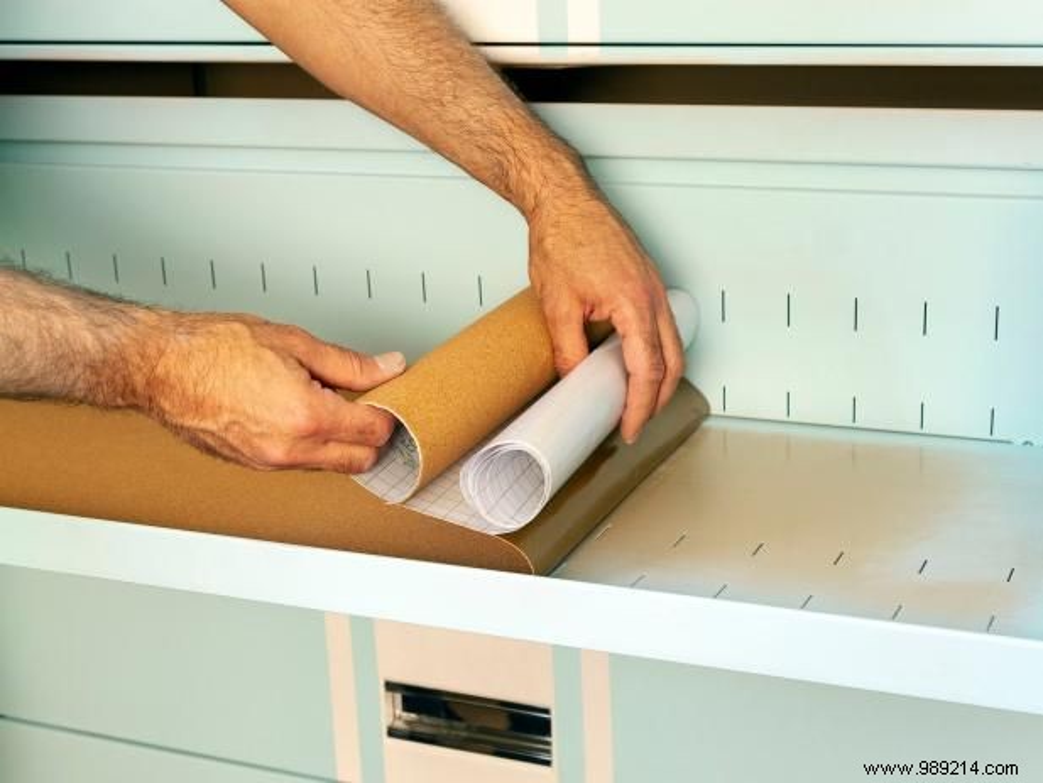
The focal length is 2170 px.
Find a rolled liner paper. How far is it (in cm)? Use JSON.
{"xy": [556, 433], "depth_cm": 123.1}
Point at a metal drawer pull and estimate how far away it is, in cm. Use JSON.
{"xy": [469, 722], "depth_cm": 130.9}
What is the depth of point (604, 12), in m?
1.36
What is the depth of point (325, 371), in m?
1.25
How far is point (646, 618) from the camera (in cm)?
113.1
